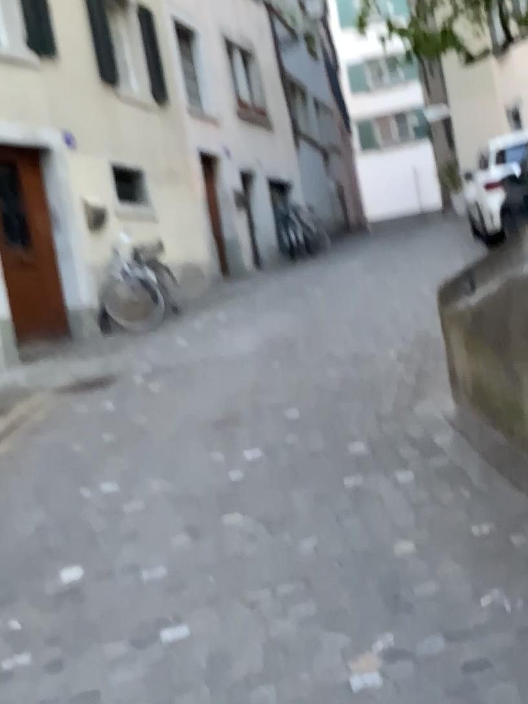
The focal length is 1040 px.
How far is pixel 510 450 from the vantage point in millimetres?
4524

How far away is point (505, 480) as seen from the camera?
4272mm

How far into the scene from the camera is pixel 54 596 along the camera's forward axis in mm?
4075

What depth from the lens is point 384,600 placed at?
3.44m

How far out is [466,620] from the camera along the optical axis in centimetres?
317

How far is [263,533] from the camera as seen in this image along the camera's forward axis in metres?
4.31

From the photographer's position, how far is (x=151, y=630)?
3.59 metres

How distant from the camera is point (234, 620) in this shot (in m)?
3.54

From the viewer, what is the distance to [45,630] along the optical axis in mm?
3797
